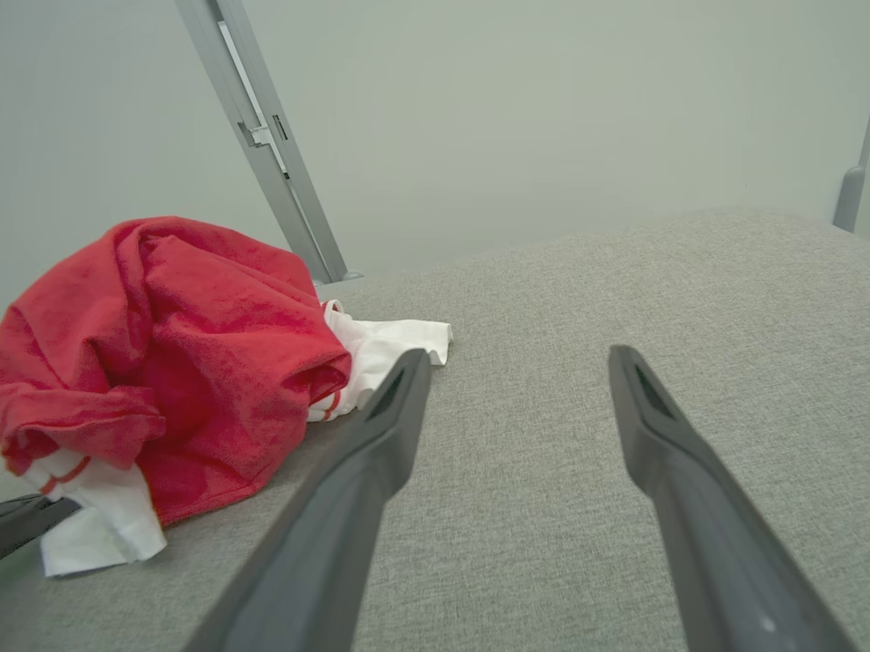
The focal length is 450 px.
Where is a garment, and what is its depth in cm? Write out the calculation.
Location: (168, 353)
Edges: (105, 233), (268, 481)
Size in pixels = sqrt((268 - 105)**2 + (481 - 233)**2) = 297 px
Real size ~ 13.8 cm
Depth = focal length * real size / size in pixels = 450 * 13.8 / 297 = 20.9 cm
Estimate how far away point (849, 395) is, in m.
0.220
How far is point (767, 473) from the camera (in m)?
0.193
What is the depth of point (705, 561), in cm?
6.2
